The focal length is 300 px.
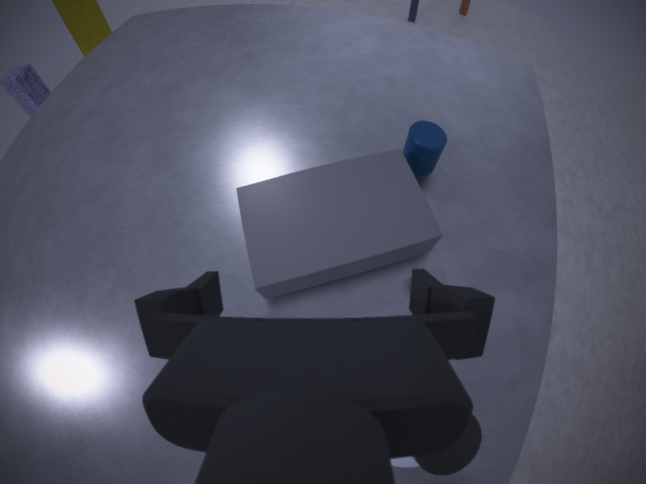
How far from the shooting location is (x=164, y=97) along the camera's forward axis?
0.422 m

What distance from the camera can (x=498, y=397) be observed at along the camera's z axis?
0.242 metres

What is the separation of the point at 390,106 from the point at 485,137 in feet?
0.478

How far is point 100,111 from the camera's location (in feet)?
1.403

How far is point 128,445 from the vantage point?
0.743 feet

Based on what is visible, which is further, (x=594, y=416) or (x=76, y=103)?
(x=594, y=416)

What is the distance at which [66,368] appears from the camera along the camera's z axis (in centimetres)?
25.5

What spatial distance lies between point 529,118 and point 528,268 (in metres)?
0.279

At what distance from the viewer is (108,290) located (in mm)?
295

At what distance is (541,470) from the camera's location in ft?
2.748

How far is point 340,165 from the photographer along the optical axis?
0.972 feet

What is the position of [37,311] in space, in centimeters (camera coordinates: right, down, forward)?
(-41.2, 10.0, 28.3)

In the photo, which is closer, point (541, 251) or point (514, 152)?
point (541, 251)

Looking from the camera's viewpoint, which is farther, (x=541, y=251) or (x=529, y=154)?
(x=529, y=154)

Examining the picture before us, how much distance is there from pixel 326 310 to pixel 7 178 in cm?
75.1

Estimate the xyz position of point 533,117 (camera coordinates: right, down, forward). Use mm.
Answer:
(360, -213, 391)

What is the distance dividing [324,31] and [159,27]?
0.455m
